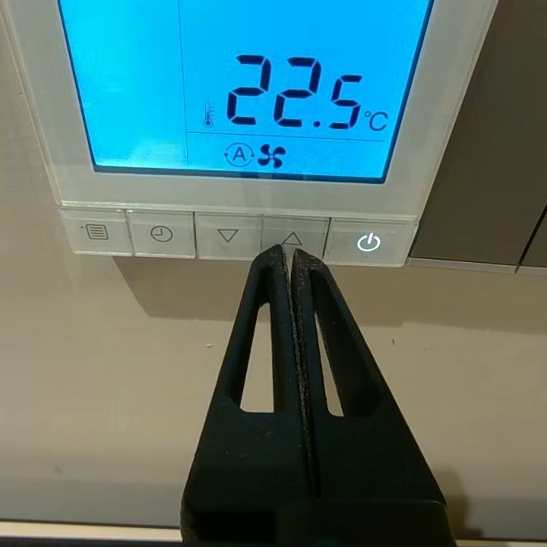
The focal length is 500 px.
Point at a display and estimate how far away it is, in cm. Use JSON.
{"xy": [252, 88], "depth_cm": 9.7}
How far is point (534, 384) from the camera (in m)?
0.195
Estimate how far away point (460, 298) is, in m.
0.161
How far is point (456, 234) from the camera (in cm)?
12.2
